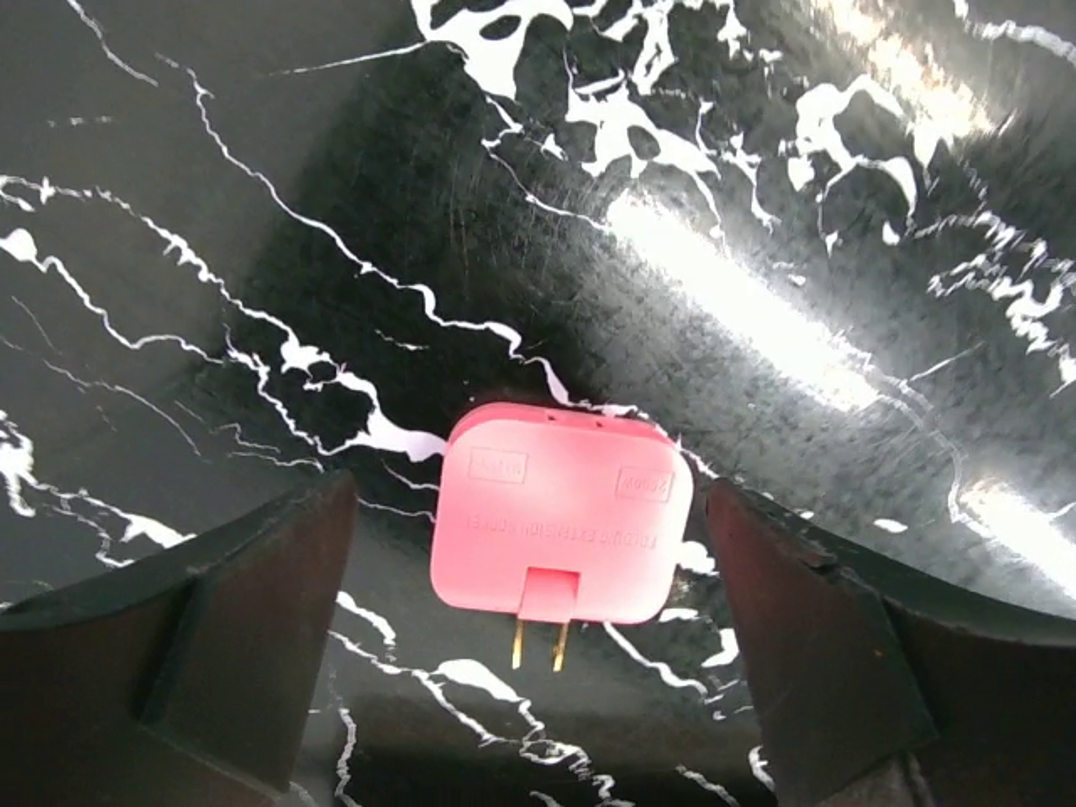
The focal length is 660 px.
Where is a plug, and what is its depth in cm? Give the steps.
Pixel: (562, 505)
Endpoints: (436, 524), (676, 558)
Apparent size = √((676 - 436)² + (558 - 524)²) = 242 px
Real size ≈ 6.3 cm
Depth = focal length × real size / apparent size = 660 × 6.3 / 242 = 17.2 cm
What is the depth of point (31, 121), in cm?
15.0
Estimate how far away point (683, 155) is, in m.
0.163
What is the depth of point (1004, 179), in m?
0.171
